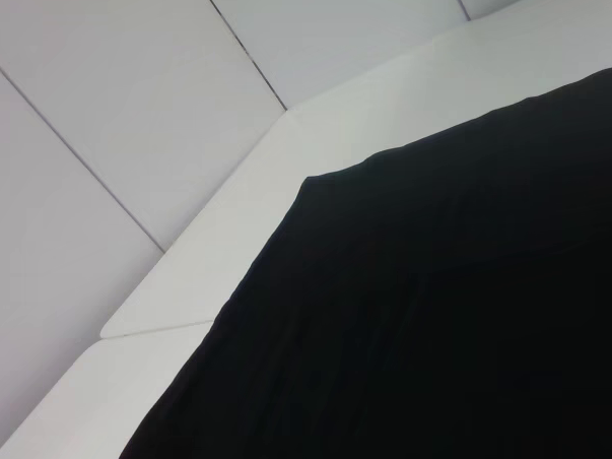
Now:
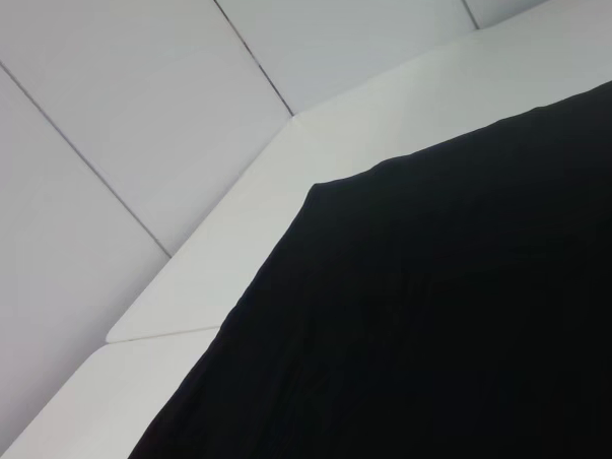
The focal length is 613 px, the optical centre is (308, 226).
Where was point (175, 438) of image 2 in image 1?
[167, 433]
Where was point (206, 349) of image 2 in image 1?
[199, 344]
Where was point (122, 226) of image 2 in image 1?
[114, 223]
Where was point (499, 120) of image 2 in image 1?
[492, 110]
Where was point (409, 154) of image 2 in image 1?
[401, 146]
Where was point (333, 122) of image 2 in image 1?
[326, 116]
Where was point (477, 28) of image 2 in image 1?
[469, 20]
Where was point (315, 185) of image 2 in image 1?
[308, 178]
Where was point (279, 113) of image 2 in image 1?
[272, 108]
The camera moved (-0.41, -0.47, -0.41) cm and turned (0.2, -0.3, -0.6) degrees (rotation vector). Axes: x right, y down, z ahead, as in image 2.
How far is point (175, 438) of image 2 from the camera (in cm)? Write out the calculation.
Match in image 1: (167, 433)
Lens distortion: small
Without the rotation = (167, 433) rotated by (-0.2, 0.3, 0.6) degrees = (168, 434)
Disparity in x = 168 - 175 = -7 px, too small to triangulate
Estimated depth: about 52.3 cm
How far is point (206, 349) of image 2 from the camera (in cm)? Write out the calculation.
Match in image 1: (199, 344)
Lens distortion: small
Without the rotation = (199, 344) rotated by (-0.2, 0.3, 0.6) degrees = (201, 345)
Disparity in x = 201 - 206 = -5 px, too small to triangulate
Estimated depth: about 63.1 cm
